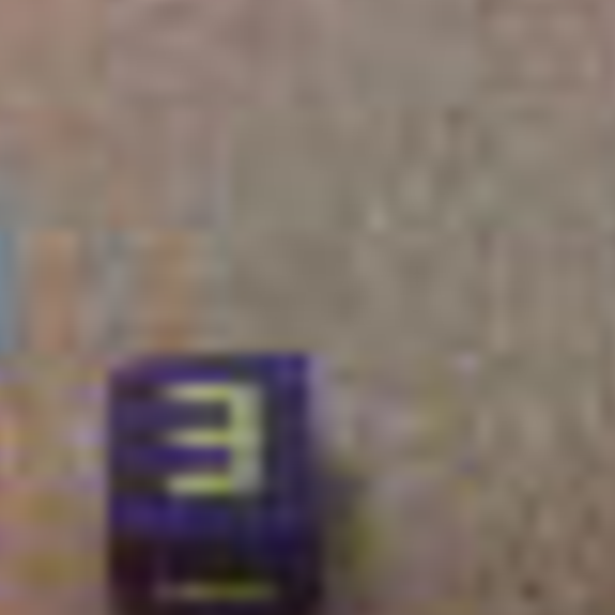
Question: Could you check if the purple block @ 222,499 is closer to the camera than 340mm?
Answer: Yes

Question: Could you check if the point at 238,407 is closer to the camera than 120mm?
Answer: No

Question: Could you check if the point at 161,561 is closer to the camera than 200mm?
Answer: No

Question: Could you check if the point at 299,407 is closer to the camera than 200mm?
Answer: No

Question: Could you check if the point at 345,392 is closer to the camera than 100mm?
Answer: No

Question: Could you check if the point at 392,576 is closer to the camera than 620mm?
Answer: Yes

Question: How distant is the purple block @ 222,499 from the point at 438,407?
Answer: 68mm

